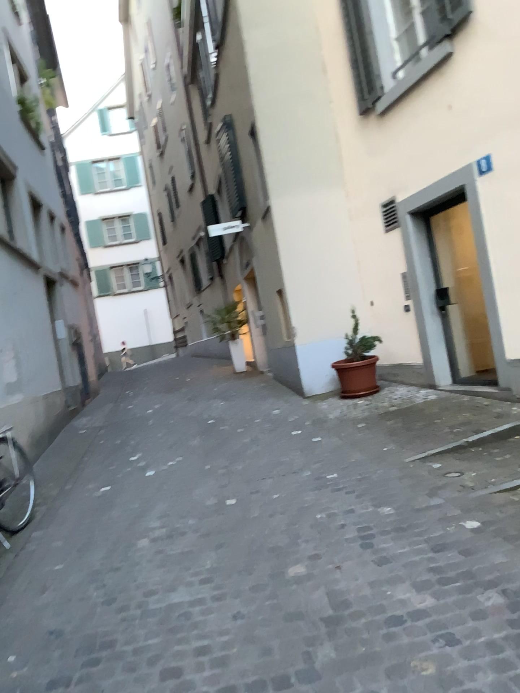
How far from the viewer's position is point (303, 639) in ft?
7.73

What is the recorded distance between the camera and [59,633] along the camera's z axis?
2.64 metres

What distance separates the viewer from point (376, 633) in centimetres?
231

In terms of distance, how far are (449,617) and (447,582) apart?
0.90 ft

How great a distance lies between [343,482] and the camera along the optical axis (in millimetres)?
4148

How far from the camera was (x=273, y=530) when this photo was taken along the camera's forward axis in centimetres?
347

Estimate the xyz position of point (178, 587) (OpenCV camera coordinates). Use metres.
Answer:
(-0.41, 1.26, 2.92)

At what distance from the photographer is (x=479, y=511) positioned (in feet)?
10.9

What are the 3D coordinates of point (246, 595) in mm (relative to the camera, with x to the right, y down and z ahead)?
(-59, 1227, 2756)

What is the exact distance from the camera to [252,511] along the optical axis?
3.83 metres

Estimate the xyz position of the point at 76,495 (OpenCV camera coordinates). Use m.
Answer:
(-1.48, 1.27, 4.67)

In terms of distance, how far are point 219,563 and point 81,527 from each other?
129 cm

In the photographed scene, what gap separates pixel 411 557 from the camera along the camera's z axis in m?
2.89

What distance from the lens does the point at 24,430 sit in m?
4.99
